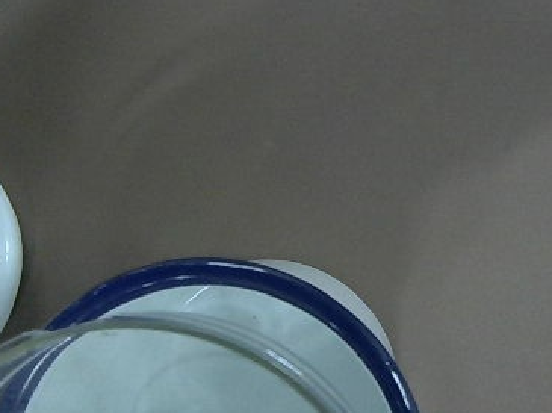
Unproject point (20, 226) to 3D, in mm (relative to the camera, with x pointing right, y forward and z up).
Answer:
(-100, 289, -8)

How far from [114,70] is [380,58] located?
0.345ft

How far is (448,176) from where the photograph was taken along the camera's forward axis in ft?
0.859

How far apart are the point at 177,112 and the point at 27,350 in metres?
0.113

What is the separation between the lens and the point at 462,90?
0.261 meters

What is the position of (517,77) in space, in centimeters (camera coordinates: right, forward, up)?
(9.2, 25.8, 4.9)

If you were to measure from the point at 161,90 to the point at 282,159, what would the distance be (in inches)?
2.18

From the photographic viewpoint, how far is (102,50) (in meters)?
0.285

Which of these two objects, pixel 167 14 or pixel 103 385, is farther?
pixel 167 14

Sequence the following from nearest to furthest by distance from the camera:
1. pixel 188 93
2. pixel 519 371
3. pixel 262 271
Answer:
1. pixel 262 271
2. pixel 519 371
3. pixel 188 93

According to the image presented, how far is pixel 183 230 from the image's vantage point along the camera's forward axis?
278 millimetres

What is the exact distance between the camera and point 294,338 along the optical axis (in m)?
0.194

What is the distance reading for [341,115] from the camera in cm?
26.9

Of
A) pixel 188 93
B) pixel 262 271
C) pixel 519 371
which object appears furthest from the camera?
pixel 188 93

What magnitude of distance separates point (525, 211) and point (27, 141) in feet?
0.644

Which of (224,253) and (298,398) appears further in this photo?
(224,253)

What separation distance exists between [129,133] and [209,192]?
0.040 m

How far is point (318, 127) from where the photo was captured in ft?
0.886

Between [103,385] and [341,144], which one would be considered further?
[341,144]

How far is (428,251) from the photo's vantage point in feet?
0.862

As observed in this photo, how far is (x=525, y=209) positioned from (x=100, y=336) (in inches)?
6.16

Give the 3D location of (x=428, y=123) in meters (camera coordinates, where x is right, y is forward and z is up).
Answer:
(0.058, 0.263, 0.032)

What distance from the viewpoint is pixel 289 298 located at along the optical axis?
191mm
